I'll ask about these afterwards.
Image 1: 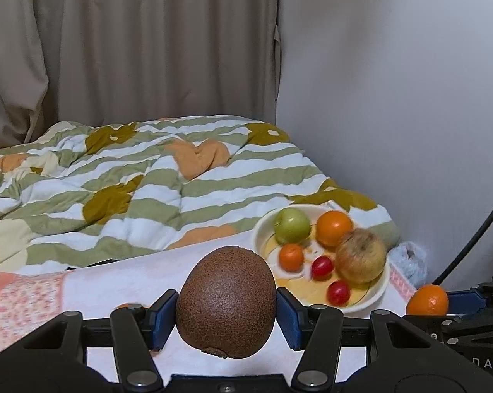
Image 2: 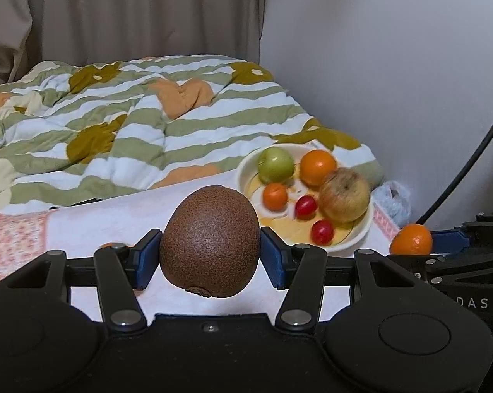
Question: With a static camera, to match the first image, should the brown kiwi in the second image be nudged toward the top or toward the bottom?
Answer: toward the bottom

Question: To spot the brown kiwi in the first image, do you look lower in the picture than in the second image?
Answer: yes

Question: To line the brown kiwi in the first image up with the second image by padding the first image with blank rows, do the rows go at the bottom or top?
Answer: bottom

